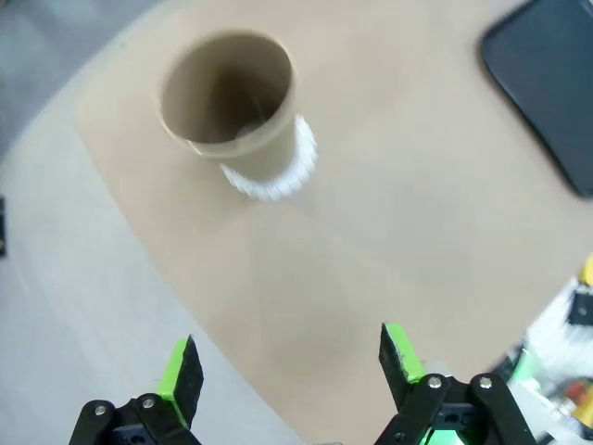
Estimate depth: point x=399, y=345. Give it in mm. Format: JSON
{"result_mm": 123}
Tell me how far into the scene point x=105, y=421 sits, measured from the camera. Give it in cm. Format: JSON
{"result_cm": 7.4}
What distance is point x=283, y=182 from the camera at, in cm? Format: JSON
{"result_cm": 33.5}
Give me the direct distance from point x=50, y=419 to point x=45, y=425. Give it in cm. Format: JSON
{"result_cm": 8.2}
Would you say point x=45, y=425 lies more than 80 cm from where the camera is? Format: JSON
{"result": true}
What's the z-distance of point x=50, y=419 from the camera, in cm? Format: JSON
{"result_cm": 122.0}
